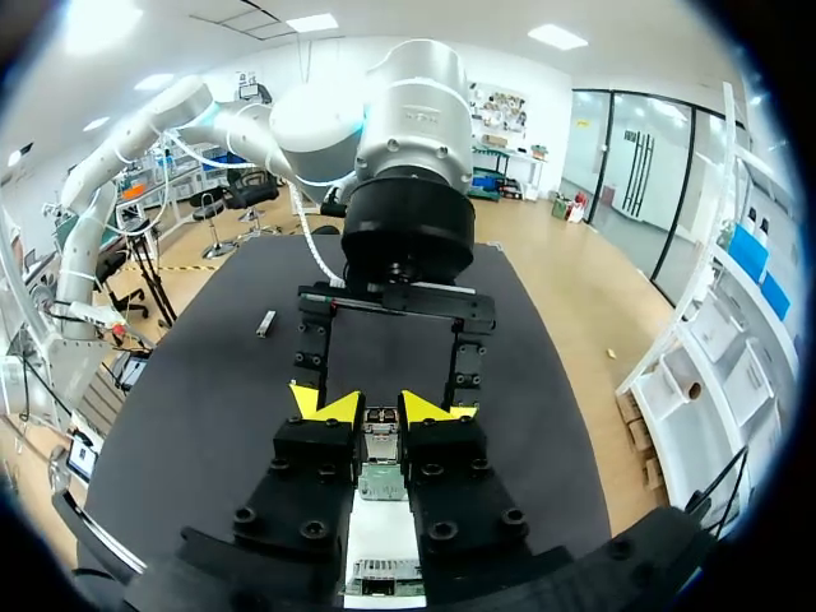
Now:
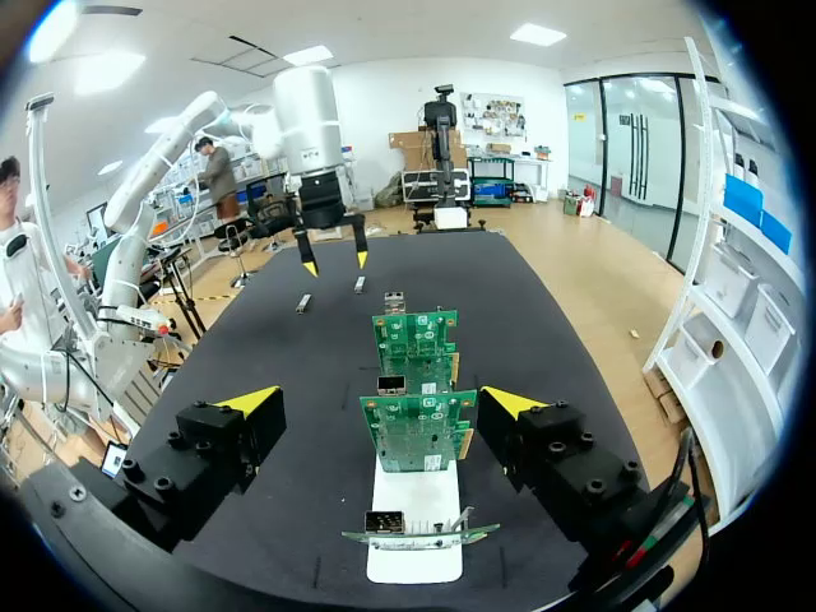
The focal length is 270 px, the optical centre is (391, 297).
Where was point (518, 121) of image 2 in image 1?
[519, 117]
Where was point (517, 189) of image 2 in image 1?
[507, 184]
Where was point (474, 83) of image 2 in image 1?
[481, 73]
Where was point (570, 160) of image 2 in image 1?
[566, 163]
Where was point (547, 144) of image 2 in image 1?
[545, 145]
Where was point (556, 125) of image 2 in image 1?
[557, 127]
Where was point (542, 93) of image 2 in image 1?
[549, 94]
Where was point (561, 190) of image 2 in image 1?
[552, 192]
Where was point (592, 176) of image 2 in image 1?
[586, 183]
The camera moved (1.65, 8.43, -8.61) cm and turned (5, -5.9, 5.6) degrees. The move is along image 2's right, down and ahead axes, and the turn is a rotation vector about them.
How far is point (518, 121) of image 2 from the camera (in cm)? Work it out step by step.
Match in image 1: (519, 117)
Lens distortion: too large to triangulate
Depth by eye ≈ 312.6 cm
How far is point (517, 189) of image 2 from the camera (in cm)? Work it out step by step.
Match in image 1: (507, 184)
Lens distortion: too large to triangulate
Depth by eye ≈ 349.2 cm
